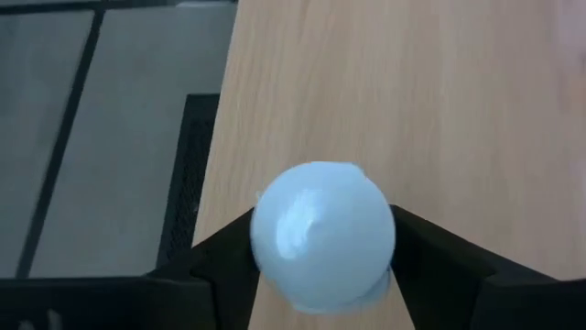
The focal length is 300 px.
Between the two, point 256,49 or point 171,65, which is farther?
point 171,65

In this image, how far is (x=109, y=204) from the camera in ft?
3.910

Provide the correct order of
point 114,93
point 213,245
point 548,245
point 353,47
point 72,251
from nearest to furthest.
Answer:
point 213,245 → point 548,245 → point 353,47 → point 72,251 → point 114,93

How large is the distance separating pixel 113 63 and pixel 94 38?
253mm

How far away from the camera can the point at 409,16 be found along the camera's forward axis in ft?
0.598

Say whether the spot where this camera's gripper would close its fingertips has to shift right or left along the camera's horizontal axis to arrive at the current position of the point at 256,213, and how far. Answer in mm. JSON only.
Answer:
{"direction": "left", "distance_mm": 22}

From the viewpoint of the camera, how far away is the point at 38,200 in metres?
1.306

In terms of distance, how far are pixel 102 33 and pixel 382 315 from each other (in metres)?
1.833

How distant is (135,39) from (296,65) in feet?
5.069

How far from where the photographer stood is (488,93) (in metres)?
0.161

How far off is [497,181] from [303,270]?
126mm

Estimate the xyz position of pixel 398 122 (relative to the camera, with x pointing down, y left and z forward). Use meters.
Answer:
(-0.026, -0.058, 0.167)

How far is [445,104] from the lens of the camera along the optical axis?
0.165 meters

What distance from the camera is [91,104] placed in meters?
1.366

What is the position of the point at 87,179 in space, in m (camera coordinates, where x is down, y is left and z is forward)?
(0.044, 0.889, 1.252)

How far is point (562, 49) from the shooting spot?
0.521 feet

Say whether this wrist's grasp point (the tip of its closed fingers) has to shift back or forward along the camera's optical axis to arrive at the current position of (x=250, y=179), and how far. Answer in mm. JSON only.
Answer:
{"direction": "forward", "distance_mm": 68}

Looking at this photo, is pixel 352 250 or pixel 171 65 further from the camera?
pixel 171 65

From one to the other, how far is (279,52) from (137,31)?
5.099 ft

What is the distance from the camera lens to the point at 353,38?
0.187m

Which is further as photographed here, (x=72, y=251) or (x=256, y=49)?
(x=72, y=251)

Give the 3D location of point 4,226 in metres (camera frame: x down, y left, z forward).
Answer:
(0.258, 1.299, 1.308)

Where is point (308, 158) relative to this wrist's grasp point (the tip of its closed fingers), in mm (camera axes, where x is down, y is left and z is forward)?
(-25, 3, 64)

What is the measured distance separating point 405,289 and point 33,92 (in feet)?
6.582

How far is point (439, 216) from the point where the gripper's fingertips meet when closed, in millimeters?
76

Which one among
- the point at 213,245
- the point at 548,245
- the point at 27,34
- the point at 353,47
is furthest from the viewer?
the point at 27,34

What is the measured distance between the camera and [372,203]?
0.082 m
